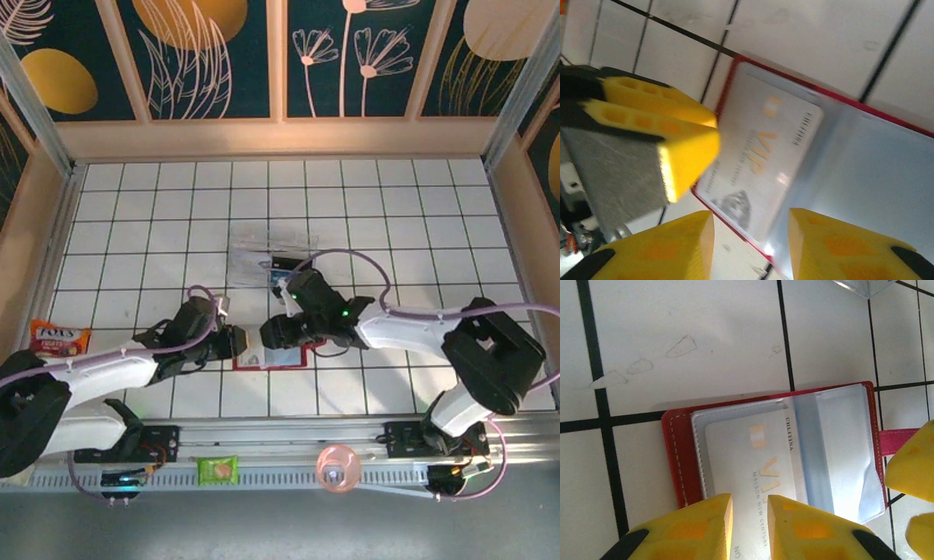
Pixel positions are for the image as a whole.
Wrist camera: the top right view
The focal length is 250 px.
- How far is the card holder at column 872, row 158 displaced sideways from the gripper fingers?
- right 5 centimetres
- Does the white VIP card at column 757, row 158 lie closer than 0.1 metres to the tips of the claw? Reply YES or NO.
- YES
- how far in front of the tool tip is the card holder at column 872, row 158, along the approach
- around 2 centimetres
